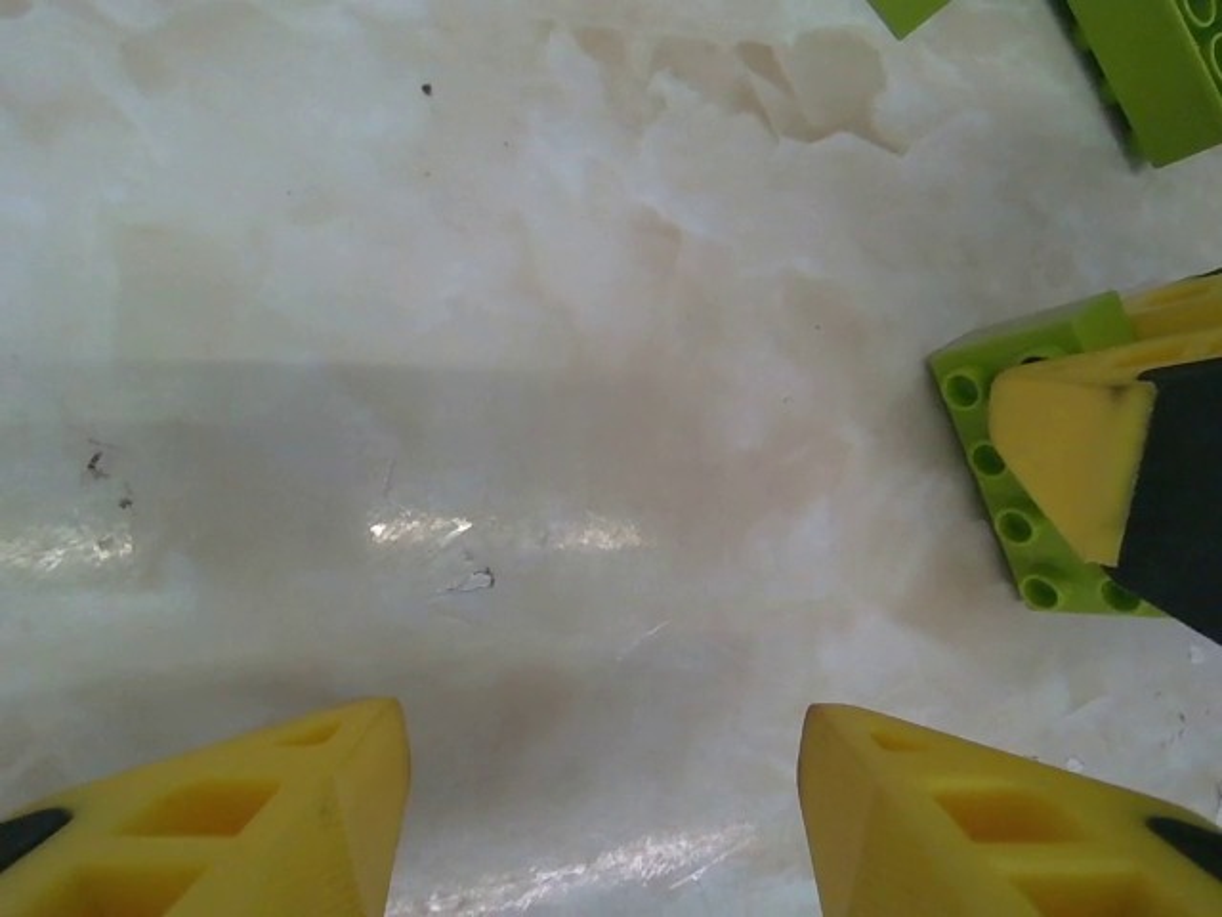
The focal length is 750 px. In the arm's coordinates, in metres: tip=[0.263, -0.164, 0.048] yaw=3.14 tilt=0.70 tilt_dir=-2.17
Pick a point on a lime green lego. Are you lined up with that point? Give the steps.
Lime green lego: at (1054, 581)
Going straight down, the gripper lands at: (513, 690)
Offset right in the picture ≈ 0.111 m
Offset up in the picture ≈ 0.017 m
Picture right, in the arm's axes = (cos(yaw), sin(yaw)) = (cos(3.14), sin(3.14)) = (-1.000, 0.002)
Picture up, in the arm's axes = (-sin(yaw), cos(yaw)) = (-0.002, -1.000)
Move = offset right × picture right + offset up × picture up = 0.111 × (-1.000, 0.002) + 0.017 × (-0.002, -1.000) = (-0.111, -0.017) m
Target = tip + move = (0.263, -0.164) + (-0.111, -0.017) = (0.152, -0.181) m
Distance to move = √((-0.111)² + (-0.017)²) = 0.112 m
Lined up (within 0.02 m)? 0.112 ≥ 0.02, so no
